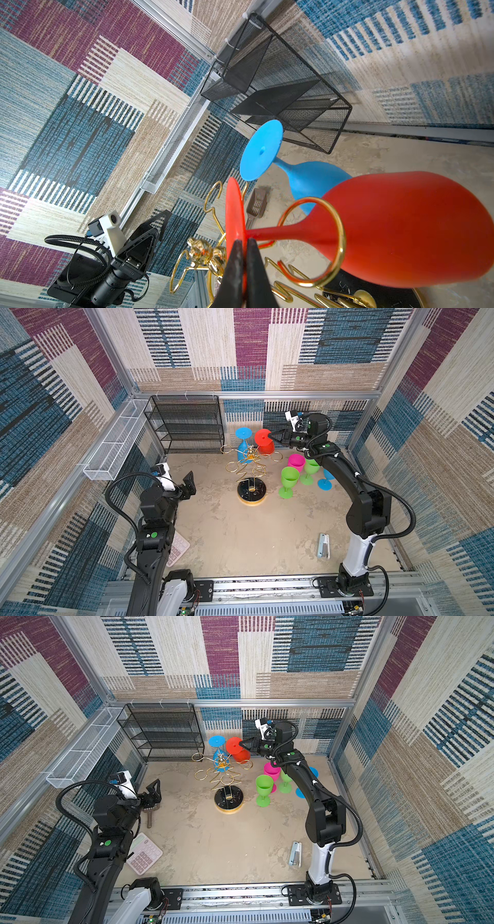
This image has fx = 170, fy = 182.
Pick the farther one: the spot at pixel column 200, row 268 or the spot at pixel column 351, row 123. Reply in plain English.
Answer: Measured from the camera, the farther of the spot at pixel column 200, row 268 and the spot at pixel column 351, row 123 is the spot at pixel column 351, row 123.
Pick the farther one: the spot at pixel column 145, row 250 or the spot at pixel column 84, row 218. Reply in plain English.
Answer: Measured from the camera, the farther of the spot at pixel column 145, row 250 and the spot at pixel column 84, row 218 is the spot at pixel column 84, row 218.
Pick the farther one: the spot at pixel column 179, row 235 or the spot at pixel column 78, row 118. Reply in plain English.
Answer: Measured from the camera, the farther of the spot at pixel column 179, row 235 and the spot at pixel column 78, row 118 is the spot at pixel column 179, row 235.
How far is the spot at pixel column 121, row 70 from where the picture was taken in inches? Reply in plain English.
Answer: The spot at pixel column 121, row 70 has a depth from the camera of 23.0 in.
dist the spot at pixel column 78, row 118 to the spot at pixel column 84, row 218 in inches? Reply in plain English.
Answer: The spot at pixel column 78, row 118 and the spot at pixel column 84, row 218 are 13.1 in apart.
